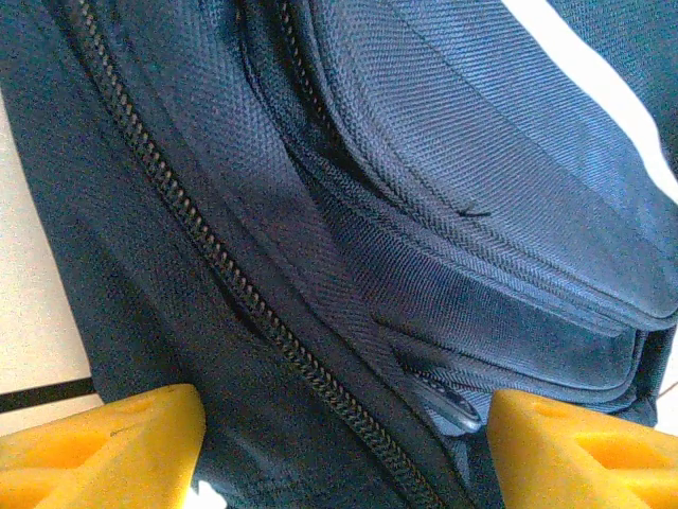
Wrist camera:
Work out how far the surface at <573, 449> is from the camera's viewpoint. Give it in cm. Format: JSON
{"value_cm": 6.6}
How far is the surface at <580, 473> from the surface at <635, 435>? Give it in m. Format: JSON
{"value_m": 0.017}
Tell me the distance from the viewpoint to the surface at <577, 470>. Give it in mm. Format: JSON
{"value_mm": 62}
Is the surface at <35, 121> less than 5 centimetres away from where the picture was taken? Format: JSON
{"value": false}
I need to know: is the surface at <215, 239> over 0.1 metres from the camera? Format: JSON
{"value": false}
